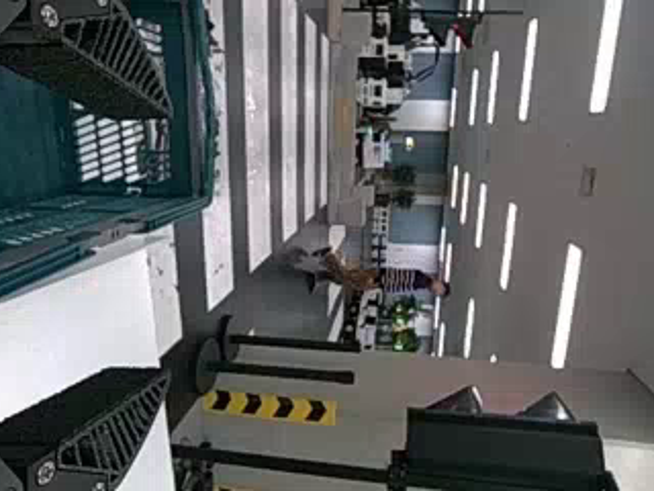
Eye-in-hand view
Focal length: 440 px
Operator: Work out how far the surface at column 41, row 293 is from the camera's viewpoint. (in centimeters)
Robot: about 44 cm
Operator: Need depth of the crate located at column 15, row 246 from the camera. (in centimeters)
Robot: about 26 cm
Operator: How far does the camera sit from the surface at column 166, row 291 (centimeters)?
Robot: about 215 cm
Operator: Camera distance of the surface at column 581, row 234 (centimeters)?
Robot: about 383 cm
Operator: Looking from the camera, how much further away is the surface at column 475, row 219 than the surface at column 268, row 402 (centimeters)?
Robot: about 633 cm
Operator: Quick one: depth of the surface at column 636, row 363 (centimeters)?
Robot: about 285 cm
